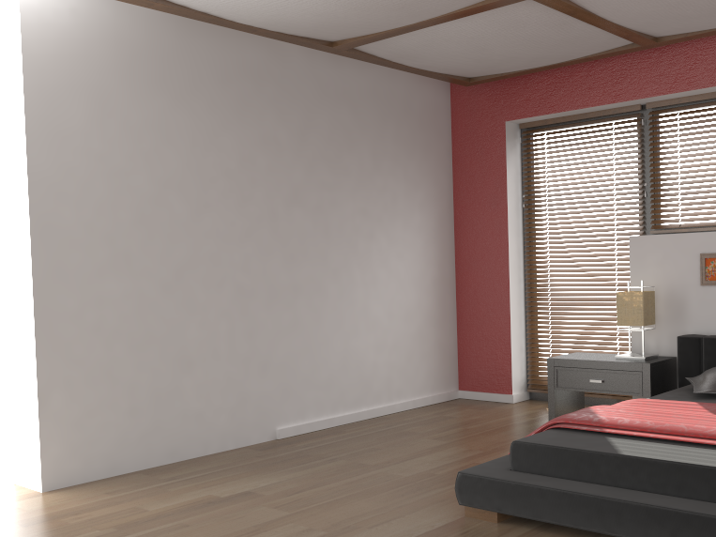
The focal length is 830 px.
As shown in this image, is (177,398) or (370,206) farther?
(370,206)

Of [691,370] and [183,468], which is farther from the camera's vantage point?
[691,370]

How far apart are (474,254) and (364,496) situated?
3007 millimetres

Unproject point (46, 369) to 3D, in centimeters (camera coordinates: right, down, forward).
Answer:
(-152, 49, 409)

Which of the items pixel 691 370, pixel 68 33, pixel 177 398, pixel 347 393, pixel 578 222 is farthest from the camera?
pixel 578 222

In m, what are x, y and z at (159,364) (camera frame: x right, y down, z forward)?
(-1.08, 0.52, 4.55)

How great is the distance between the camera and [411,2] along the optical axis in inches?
163

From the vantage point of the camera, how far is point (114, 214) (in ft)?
14.4

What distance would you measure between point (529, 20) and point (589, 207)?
179 cm

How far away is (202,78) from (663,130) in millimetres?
3062

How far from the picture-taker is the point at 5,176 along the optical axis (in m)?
4.22

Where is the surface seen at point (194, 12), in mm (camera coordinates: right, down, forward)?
(-826, -1295, 4304)

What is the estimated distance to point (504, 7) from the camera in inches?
172

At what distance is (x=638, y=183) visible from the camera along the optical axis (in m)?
5.66

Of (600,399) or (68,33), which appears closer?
(68,33)

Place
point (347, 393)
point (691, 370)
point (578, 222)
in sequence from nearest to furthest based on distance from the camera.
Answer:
point (691, 370), point (347, 393), point (578, 222)

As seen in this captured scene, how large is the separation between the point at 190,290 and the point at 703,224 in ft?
10.8

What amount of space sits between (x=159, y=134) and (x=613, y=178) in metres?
3.11

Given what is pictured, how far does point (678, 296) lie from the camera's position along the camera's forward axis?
5204 millimetres

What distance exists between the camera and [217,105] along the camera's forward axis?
489cm

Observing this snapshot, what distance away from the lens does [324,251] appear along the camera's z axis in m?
5.49

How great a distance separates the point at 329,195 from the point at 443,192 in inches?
48.8

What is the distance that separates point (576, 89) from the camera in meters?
5.79
